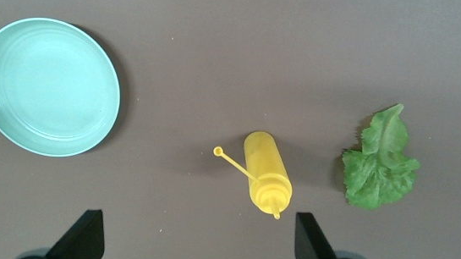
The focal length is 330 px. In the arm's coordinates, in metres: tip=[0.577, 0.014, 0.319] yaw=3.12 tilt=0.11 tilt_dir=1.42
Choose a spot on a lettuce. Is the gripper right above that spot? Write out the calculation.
Lettuce: at (381, 165)
Spot straight below the gripper: (217, 90)
Offset right in the picture ≈ 0.249 m
Offset up in the picture ≈ -0.117 m
Picture right, in the arm's axes = (cos(yaw), sin(yaw)) = (cos(3.12), sin(3.12)) = (-1.000, 0.022)
Picture up, in the arm's axes = (-sin(yaw), cos(yaw)) = (-0.022, -1.000)
Move = offset right · picture right + offset up · picture up = 0.249 · (-1.000, 0.022) + (-0.117) · (-0.022, -1.000) = (-0.246, 0.122) m
Goal = tip + move = (0.577, 0.014) + (-0.246, 0.122) = (0.331, 0.136) m
Distance to move = √((-0.246)² + 0.122²) = 0.275 m
Lined up (within 0.02 m)? 0.275 ≥ 0.02, so no
